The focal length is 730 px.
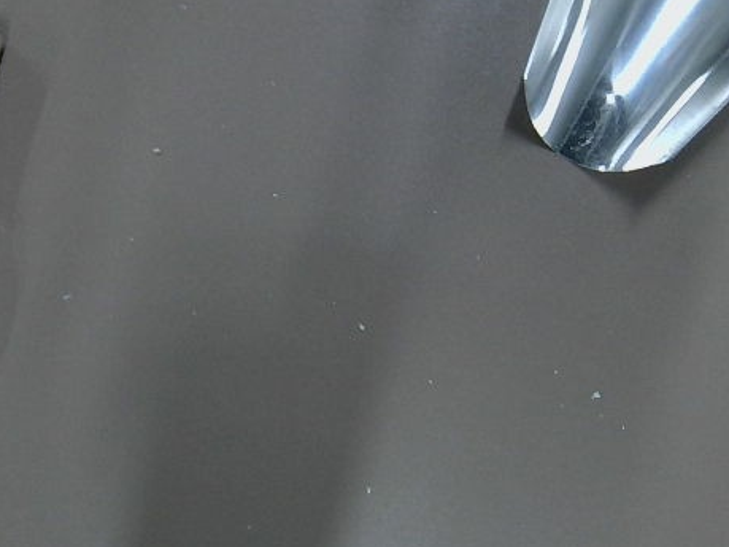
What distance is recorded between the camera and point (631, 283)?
0.298 meters

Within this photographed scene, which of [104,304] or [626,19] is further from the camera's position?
[104,304]

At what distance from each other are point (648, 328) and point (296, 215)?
0.499ft

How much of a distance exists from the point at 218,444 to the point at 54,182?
0.132 metres

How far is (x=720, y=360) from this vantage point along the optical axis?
293mm

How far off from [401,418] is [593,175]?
128 mm

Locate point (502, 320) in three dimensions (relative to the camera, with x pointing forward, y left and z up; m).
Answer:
(0.301, -0.057, -0.019)

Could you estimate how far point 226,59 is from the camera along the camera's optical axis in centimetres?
31.6

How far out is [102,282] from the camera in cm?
31.4

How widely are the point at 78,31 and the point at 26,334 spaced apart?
132mm

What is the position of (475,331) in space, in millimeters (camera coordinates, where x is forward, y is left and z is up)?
(301, -46, -24)

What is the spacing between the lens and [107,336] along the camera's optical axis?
31.2 cm

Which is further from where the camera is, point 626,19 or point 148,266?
point 148,266

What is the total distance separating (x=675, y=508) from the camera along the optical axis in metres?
0.291

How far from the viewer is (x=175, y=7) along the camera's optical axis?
320 millimetres

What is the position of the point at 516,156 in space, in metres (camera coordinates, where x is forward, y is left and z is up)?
(0.305, -0.063, 0.048)

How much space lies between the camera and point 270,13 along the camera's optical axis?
1.038 feet

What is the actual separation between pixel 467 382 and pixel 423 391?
1.9 cm

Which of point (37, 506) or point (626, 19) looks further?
point (37, 506)

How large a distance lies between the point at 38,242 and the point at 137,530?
129 millimetres

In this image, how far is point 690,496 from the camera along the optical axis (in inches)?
11.45
